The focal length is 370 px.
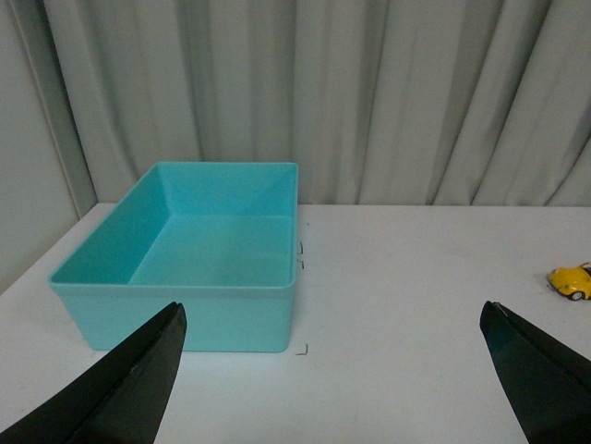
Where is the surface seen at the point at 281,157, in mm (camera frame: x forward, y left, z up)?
(627, 24, 118)

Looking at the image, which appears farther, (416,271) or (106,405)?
(416,271)

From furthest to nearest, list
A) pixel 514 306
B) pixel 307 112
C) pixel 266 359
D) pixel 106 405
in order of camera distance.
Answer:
pixel 307 112, pixel 514 306, pixel 266 359, pixel 106 405

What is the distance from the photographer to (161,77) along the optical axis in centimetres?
54.9

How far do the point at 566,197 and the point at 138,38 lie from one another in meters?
0.779

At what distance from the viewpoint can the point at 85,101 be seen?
0.570 m

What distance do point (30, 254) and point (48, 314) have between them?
138 mm

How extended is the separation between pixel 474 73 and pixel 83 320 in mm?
623

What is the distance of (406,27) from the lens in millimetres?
510

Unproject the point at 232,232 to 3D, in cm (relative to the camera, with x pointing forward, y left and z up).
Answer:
(61.5, 10.5, -0.9)

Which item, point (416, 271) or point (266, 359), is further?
point (416, 271)

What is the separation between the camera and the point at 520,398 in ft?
0.282

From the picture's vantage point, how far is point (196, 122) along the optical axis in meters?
0.592

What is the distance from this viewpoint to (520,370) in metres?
0.085

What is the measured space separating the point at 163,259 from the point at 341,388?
32.0cm

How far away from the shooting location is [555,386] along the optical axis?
76 millimetres

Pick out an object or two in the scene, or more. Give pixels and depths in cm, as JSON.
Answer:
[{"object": "teal bin", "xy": [222, 319], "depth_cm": 36.6}]

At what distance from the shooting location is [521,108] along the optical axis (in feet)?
1.889
